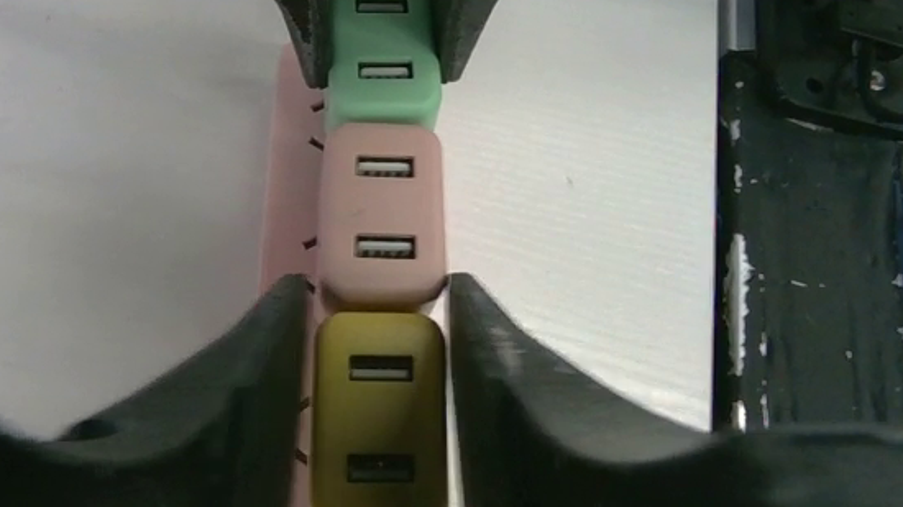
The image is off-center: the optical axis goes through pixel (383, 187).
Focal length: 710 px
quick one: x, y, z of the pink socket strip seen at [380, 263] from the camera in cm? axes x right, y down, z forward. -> -0.1, 1.3, 12.6
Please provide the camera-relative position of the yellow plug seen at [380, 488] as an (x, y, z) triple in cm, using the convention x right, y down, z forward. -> -0.1, 4.8, 11.2
